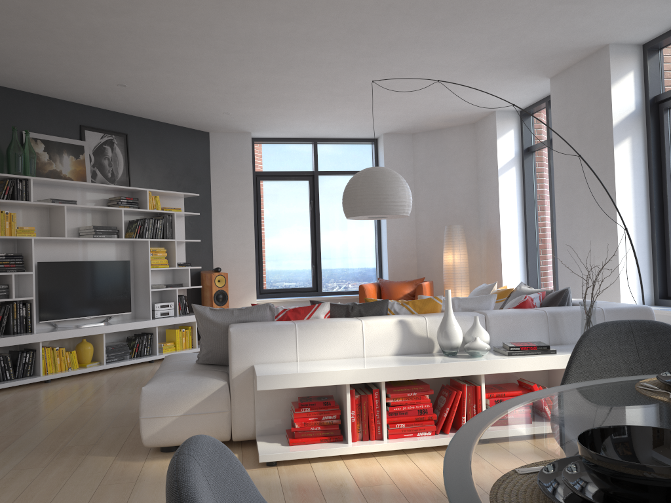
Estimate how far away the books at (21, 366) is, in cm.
564.0
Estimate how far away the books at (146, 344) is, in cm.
683.0
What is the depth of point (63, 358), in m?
5.981
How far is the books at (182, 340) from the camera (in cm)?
727.0
